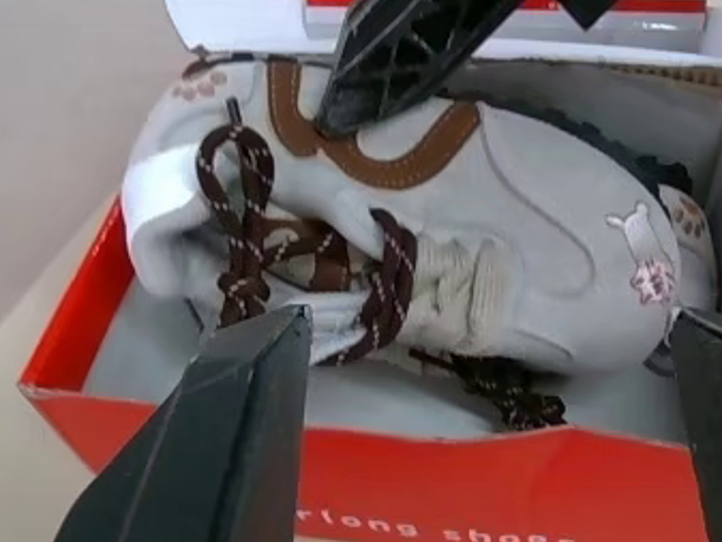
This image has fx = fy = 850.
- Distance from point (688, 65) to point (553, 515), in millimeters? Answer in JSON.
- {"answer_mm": 151}
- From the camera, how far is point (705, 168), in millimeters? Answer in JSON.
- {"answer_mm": 288}
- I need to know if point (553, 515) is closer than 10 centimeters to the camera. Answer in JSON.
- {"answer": false}
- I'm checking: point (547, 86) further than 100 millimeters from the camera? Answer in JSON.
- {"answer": true}
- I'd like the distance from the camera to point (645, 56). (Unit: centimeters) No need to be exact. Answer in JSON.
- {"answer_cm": 27}
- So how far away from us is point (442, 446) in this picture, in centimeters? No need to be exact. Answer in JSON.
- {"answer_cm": 21}
